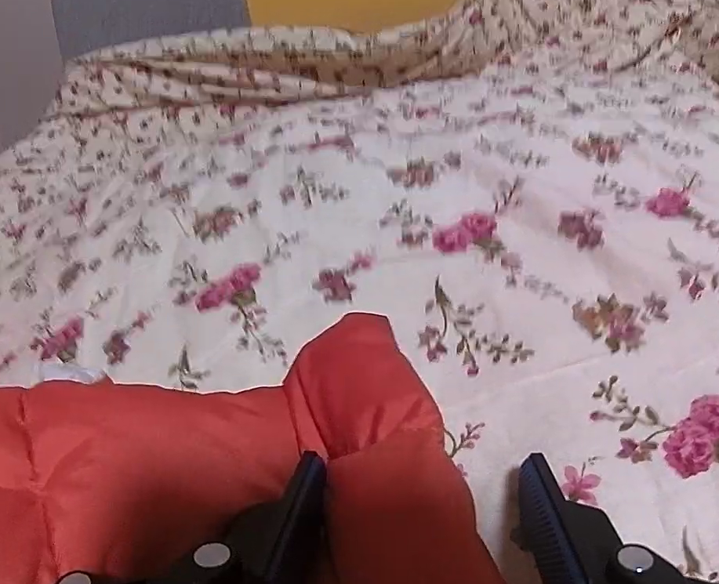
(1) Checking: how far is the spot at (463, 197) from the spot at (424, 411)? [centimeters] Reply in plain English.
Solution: The distance from the spot at (463, 197) to the spot at (424, 411) is 11.6 centimetres.
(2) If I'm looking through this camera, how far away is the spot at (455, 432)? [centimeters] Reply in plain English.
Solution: The estimated depth of the spot at (455, 432) from the camera is 13.1 centimetres.
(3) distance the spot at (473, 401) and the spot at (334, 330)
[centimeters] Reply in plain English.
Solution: Straight-line distance, the spot at (473, 401) to the spot at (334, 330): 4.9 centimetres.
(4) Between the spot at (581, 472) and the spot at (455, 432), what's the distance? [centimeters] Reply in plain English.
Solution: A straight line from the spot at (581, 472) to the spot at (455, 432) would be 3.8 centimetres long.
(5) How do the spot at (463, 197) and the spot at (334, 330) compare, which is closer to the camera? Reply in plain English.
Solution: Out of the spot at (463, 197) and the spot at (334, 330), closest to the camera is the spot at (334, 330).
